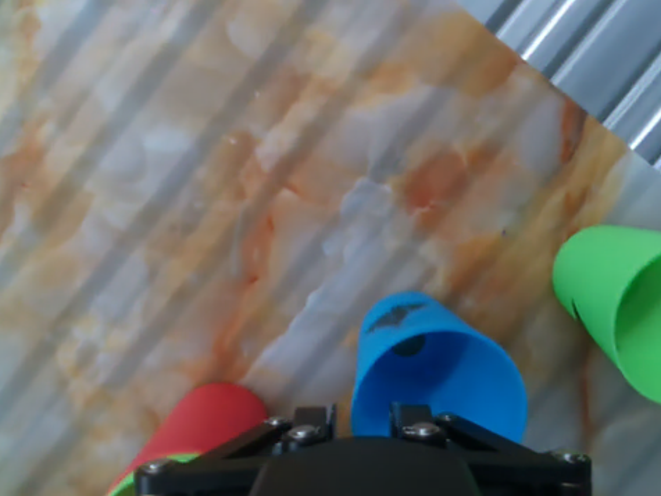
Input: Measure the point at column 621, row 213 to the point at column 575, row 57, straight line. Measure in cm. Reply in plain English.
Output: Best guess: 9.0cm.
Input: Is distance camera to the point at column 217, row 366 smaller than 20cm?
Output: No.
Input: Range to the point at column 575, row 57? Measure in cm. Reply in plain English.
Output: The depth is 32.8cm.
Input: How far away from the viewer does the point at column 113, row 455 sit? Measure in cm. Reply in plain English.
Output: Its depth is about 35.8cm.
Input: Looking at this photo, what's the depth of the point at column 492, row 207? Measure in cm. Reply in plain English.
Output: 33.9cm or so.
